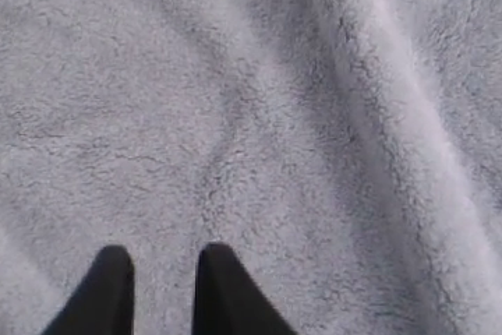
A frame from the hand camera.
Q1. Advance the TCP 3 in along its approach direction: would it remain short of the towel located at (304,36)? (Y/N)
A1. Y

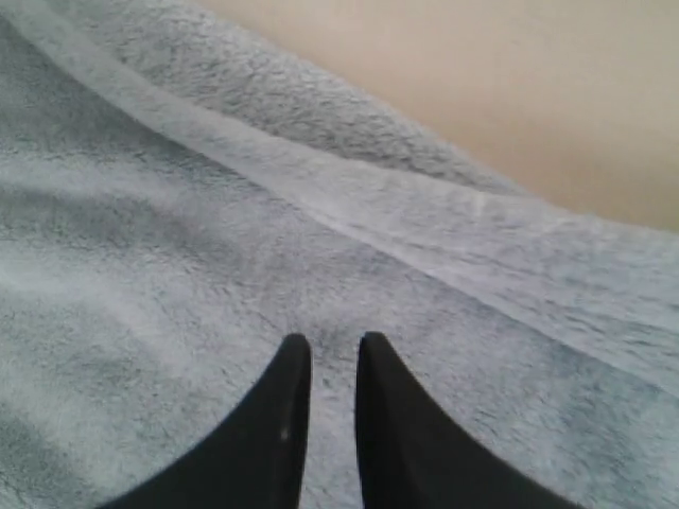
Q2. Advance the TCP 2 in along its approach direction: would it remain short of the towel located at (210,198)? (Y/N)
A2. Y

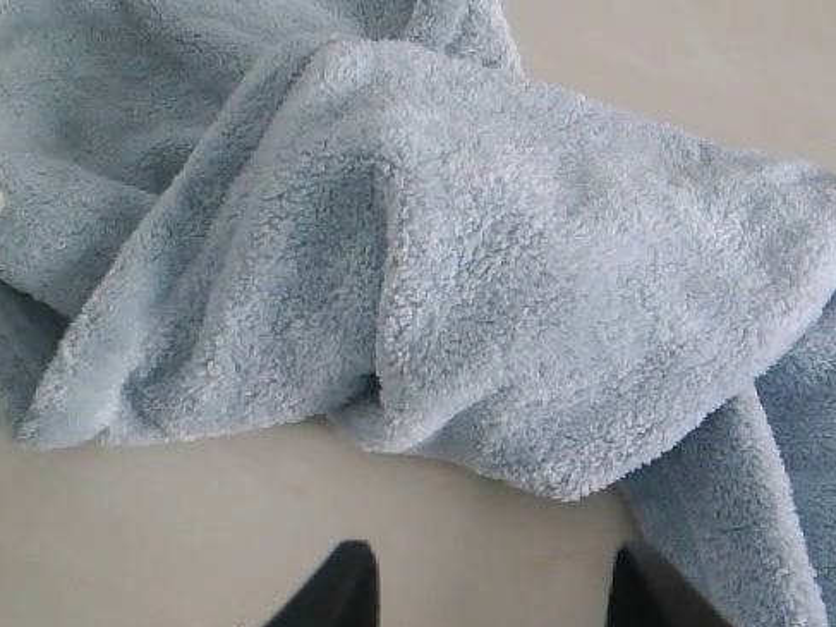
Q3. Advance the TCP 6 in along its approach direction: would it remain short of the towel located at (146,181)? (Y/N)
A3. Y

